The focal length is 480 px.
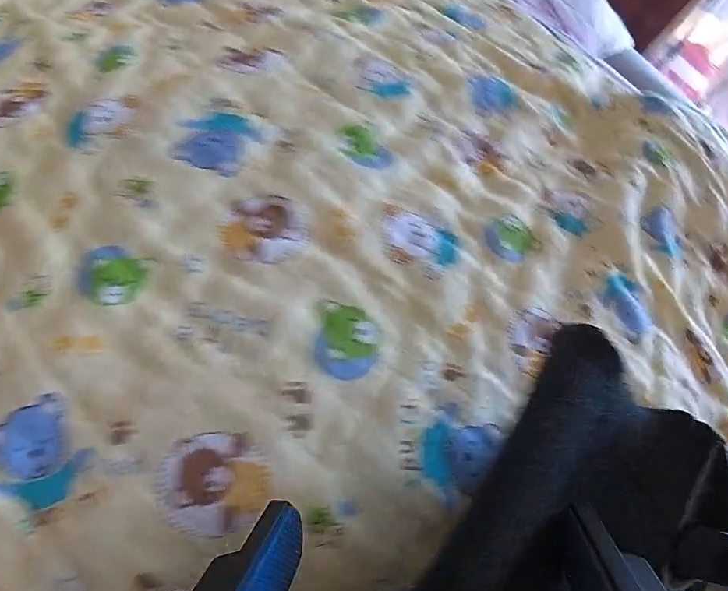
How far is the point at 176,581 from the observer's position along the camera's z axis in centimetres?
10.3

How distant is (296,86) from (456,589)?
0.199m

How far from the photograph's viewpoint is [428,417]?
0.480 feet

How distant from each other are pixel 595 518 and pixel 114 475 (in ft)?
0.412

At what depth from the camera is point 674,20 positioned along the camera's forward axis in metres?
1.216

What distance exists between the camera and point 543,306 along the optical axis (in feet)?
0.592

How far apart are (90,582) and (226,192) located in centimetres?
13.2

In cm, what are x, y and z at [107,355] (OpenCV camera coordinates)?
(-7.7, 1.4, 12.9)

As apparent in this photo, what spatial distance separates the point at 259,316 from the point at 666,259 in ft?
0.649

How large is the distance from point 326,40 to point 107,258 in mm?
154

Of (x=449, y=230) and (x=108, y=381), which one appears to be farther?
(x=449, y=230)

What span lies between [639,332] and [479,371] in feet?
0.279

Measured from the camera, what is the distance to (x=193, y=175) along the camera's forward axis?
16.5 cm

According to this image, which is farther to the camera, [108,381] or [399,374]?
[399,374]

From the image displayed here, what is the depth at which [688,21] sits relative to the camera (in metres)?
1.313

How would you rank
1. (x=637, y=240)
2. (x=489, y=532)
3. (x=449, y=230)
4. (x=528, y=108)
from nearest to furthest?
(x=489, y=532) < (x=449, y=230) < (x=637, y=240) < (x=528, y=108)

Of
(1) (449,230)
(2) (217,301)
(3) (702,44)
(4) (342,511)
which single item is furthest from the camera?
(3) (702,44)

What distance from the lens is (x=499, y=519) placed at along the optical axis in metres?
0.105

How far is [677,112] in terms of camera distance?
0.907ft

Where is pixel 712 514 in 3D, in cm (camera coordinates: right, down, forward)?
(10.7, 6.4, 10.8)

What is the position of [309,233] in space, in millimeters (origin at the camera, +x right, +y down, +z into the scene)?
(-19, -22, 168)

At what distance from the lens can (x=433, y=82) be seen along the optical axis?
228 millimetres

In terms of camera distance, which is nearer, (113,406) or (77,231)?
(113,406)
